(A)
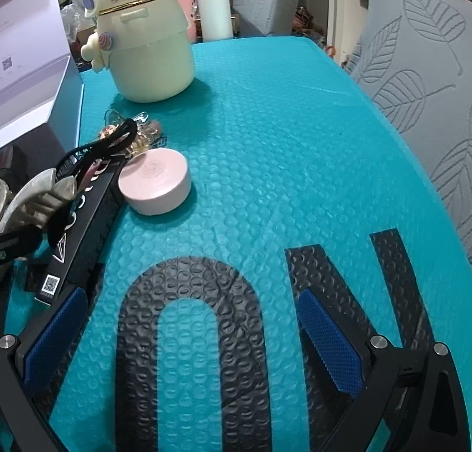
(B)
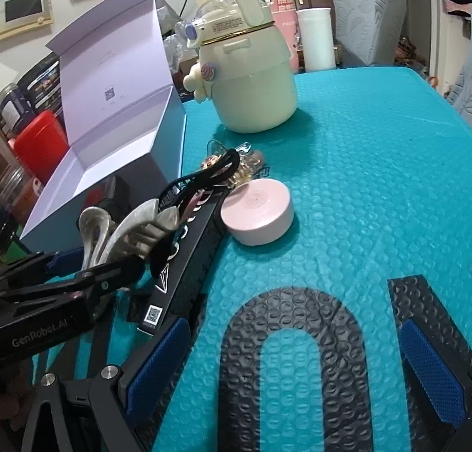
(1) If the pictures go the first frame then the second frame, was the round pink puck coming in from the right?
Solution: No
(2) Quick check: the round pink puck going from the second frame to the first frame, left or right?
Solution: Left
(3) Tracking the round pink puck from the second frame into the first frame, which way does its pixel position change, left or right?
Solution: Left
